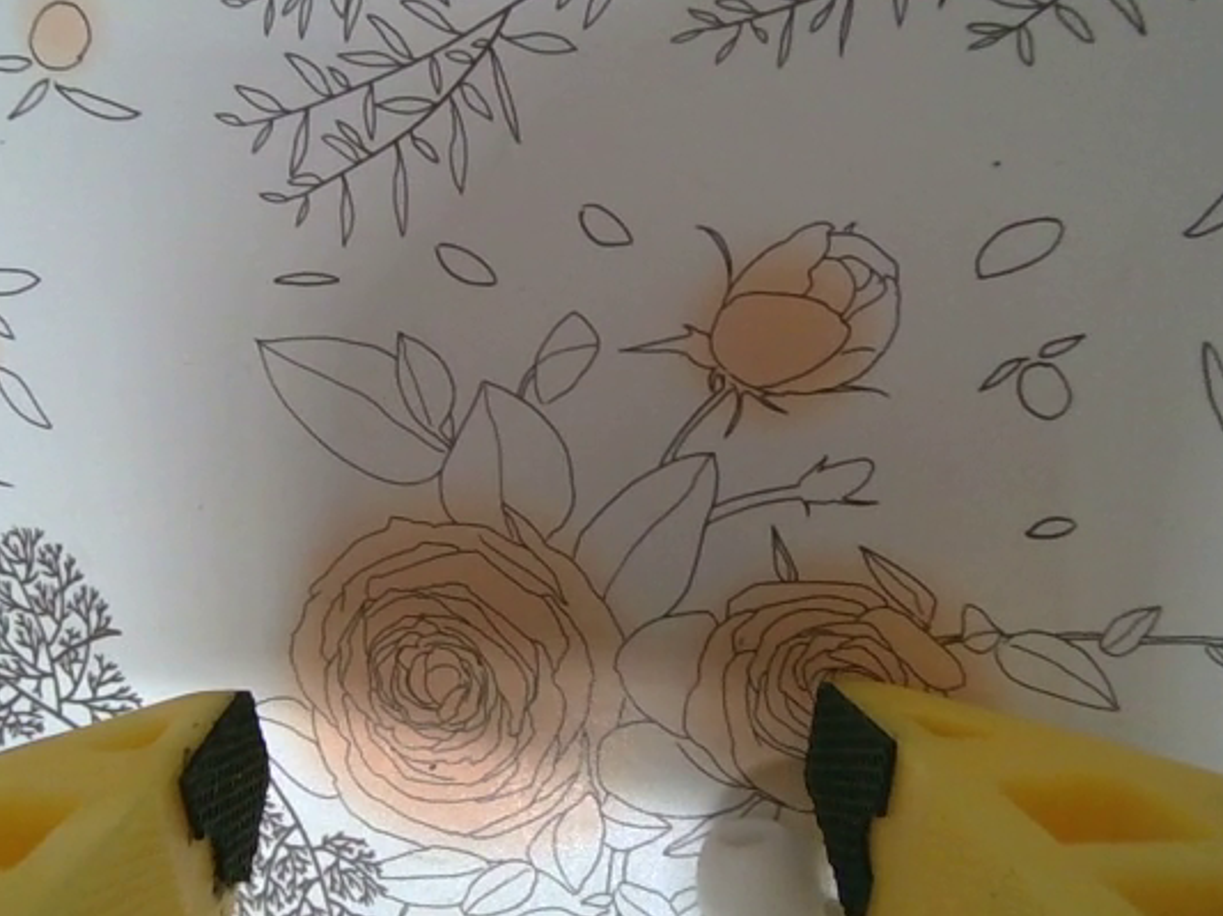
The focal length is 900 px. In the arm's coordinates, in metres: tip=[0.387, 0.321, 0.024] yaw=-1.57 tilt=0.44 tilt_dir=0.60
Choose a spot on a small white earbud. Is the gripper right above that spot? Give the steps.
Small white earbud: pixel (756, 882)
Spot straight below the gripper: (557, 698)
Gap right in the image ~ 0.022 m
Gap up in the image ~ -0.019 m
Image right, in the arm's axes = (cos(yaw), sin(yaw)) = (cos(-1.57), sin(-1.57)) = (0.001, -1.000)
Image up, in the arm's axes = (-sin(yaw), cos(yaw)) = (1.000, 0.001)
Move = gap right * image right + gap up * image up = 0.022 * (0.001, -1.000) + (-0.019) * (1.000, 0.001) = (-0.019, -0.022) m
Target = tip + move = (0.387, 0.321) + (-0.019, -0.022) = (0.368, 0.299) m
Length of the move = sqrt((-0.019)**2 + (-0.022)**2) = 0.029 m
Lined up (within 0.02 m)? 0.029 >= 0.02, so no
